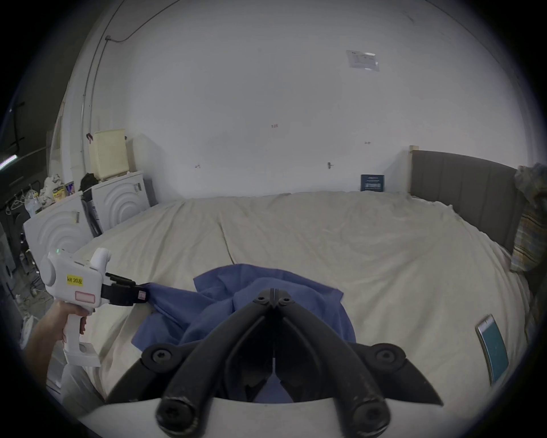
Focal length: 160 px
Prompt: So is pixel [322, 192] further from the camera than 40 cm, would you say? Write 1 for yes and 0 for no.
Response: 1

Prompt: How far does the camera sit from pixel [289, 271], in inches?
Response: Approx. 14.0 in.

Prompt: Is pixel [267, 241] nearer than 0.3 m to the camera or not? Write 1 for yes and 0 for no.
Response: 0

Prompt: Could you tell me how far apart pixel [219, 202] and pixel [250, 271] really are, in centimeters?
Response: Approx. 72.9 cm.

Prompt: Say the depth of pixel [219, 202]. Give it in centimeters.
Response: Approx. 96.7 cm.

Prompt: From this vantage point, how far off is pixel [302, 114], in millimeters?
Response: Approx. 889 mm.

